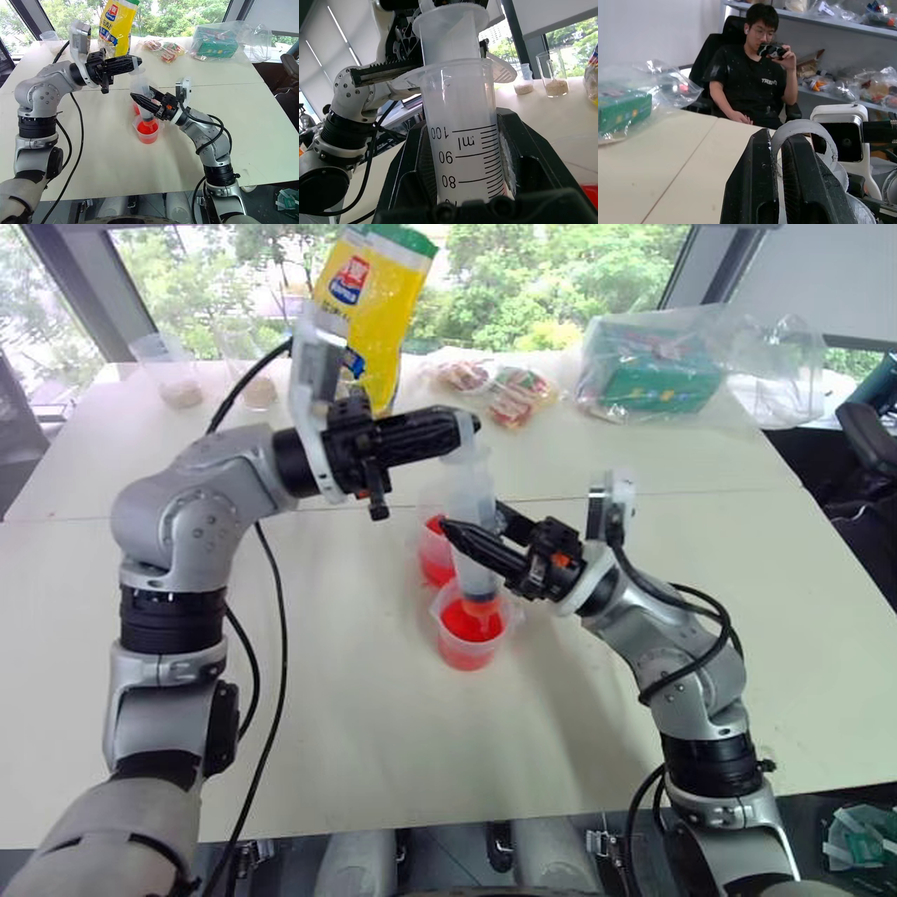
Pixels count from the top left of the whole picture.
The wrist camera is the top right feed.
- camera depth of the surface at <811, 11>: 140.4 cm
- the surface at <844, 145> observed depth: 17.8 cm
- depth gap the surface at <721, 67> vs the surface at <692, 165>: 77.6 cm
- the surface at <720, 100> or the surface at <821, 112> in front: the surface at <821, 112>
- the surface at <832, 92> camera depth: 154.6 cm
